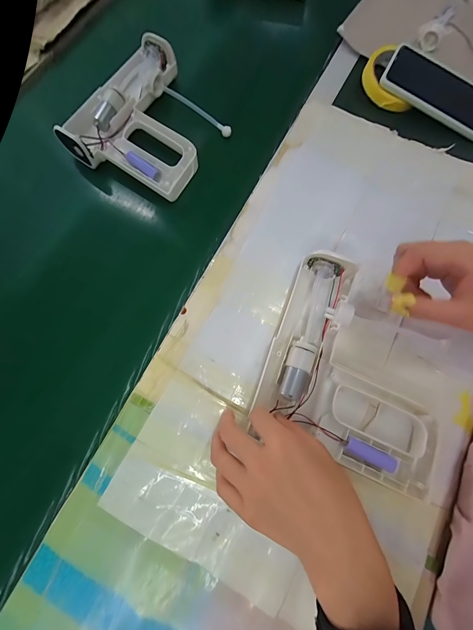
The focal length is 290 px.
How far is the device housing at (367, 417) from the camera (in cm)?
30.5
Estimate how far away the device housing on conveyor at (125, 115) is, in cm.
41.5
